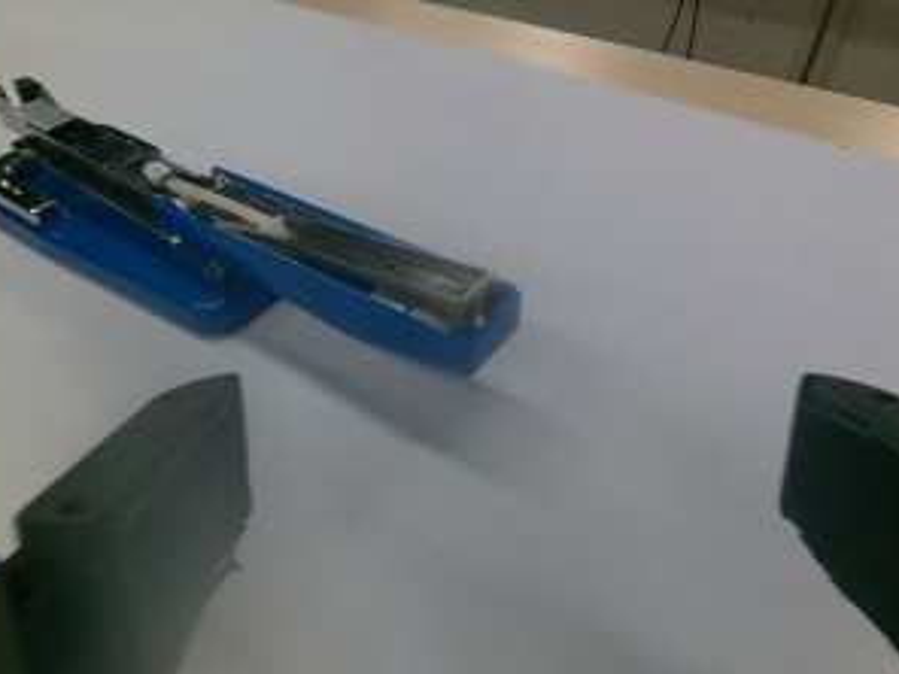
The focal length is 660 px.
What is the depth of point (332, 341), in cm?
19.5
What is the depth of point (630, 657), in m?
0.131
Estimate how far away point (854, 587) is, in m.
0.083
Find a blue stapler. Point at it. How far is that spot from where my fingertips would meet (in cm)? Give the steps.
Where the fingertips would meet: pixel (506, 401), depth ≈ 11.2 cm
Blue stapler: pixel (201, 244), depth ≈ 19.3 cm
Ahead = object depth - fingertip depth = 19.3 - 11.2 = 8.1 cm
Right of the fingertips ≈ -8.3 cm
Down from the fingertips ≈ -4.1 cm
Total distance = sqrt(ahead^2 + right^2 + down^2) = sqrt(8.1^2 + (-8.3)^2 + (-4.1)^2) = 12.3 cm
